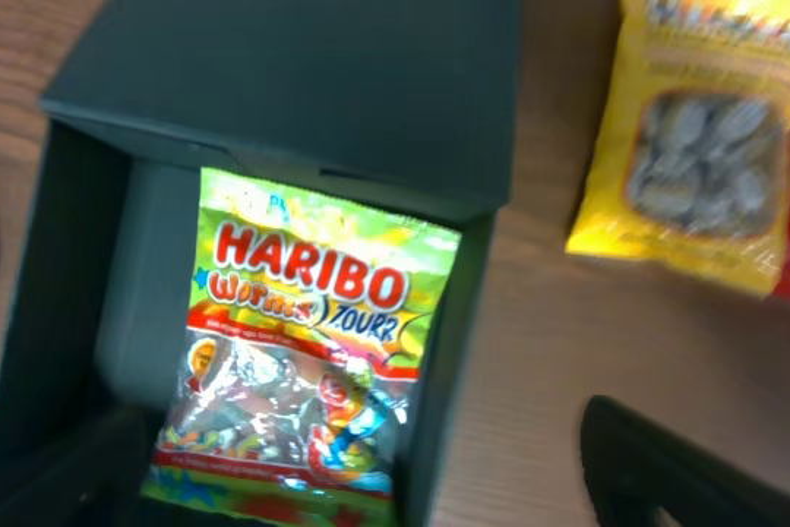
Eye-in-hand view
1. How much do the fingers need to go left or right to get in line with the yellow bag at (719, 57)?
A: left by 8 in B: right by 8 in
B: right by 8 in
2. 10 in forward along the gripper axis — would that still leave it short of the yellow bag?
A: No B: Yes
A: No
